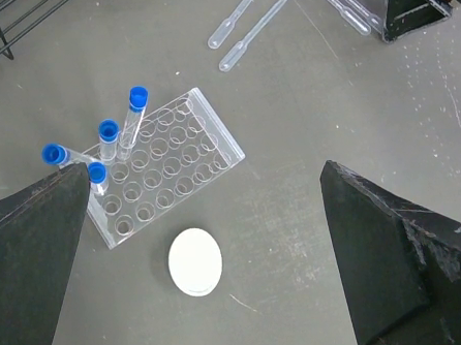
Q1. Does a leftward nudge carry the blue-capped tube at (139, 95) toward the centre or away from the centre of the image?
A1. Away from the centre.

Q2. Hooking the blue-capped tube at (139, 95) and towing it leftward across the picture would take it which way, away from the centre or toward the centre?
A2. Away from the centre.

